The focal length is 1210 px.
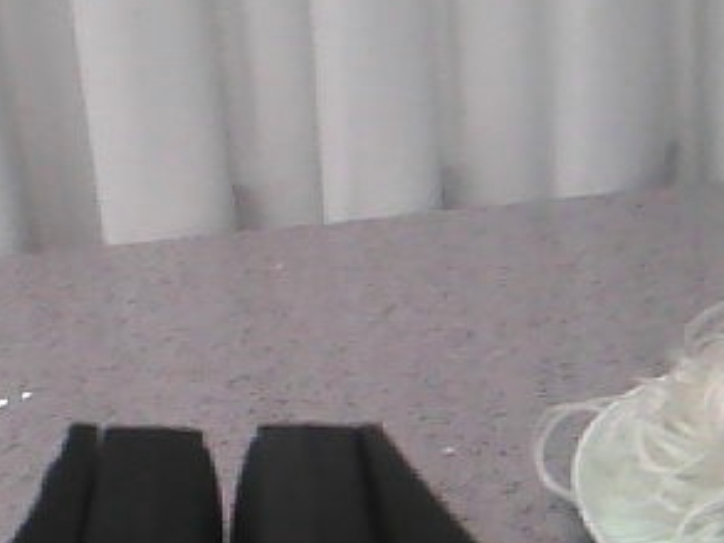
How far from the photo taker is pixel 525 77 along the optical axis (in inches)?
28.60

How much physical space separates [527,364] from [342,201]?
0.699 ft

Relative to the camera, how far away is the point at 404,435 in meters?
0.50

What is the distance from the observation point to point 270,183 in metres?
0.77

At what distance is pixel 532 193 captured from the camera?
0.75 metres

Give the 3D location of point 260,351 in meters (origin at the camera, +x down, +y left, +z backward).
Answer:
(0.038, 0.048, -0.576)

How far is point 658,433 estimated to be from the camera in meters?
0.42

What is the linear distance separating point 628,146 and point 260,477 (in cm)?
65.7

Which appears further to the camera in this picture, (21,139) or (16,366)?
(21,139)

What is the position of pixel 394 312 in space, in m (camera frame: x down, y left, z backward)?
(0.020, -0.016, -0.605)

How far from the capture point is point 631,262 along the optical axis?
25.15 inches

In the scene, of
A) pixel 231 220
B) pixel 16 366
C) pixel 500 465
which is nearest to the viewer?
pixel 500 465

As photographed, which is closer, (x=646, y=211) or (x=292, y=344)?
(x=292, y=344)

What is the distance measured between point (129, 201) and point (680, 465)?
1.304 feet

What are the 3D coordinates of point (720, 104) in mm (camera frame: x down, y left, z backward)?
(-100, -212, -750)

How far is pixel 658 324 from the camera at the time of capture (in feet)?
1.89

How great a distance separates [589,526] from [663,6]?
41.1 cm

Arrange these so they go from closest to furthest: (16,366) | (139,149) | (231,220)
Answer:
(16,366) < (139,149) < (231,220)

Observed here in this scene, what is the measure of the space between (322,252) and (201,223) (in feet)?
0.30

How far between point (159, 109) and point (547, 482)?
0.34m

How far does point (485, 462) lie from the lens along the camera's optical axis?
1.568ft

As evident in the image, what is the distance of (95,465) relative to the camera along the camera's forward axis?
0.346ft

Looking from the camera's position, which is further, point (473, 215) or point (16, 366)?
point (473, 215)
